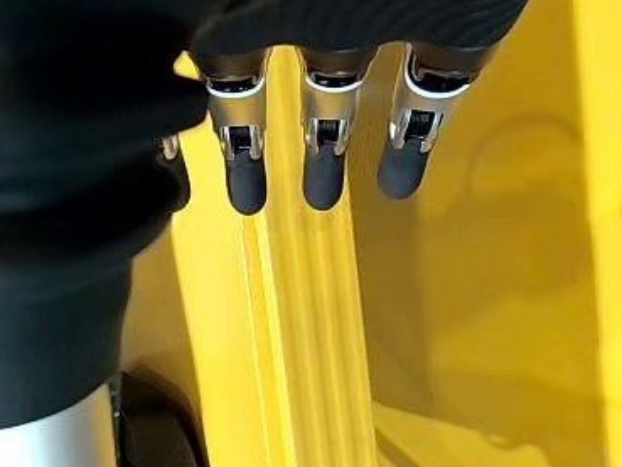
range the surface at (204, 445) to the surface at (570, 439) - 32.1 centimeters.
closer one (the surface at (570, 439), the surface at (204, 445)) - The surface at (204, 445).
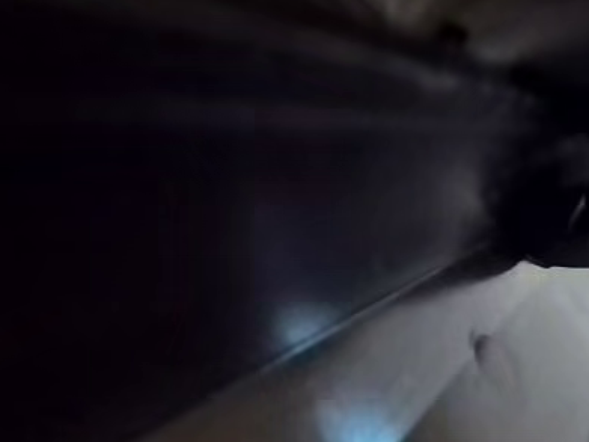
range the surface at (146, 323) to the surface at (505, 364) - 8.0 centimeters.
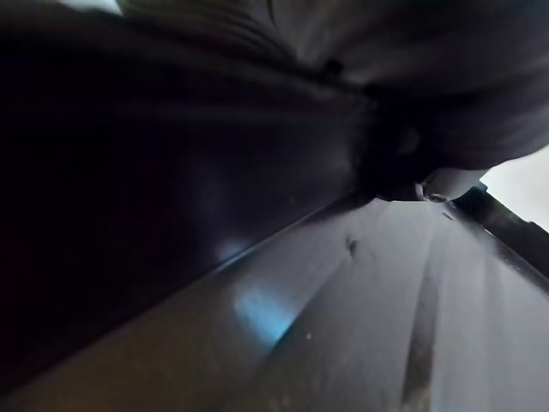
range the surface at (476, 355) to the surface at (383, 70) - 11.5 centimeters.
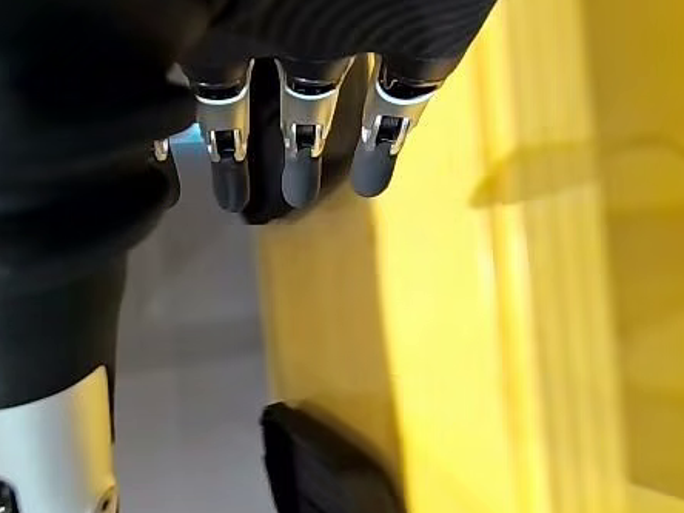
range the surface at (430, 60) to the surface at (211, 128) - 7.5 centimeters.
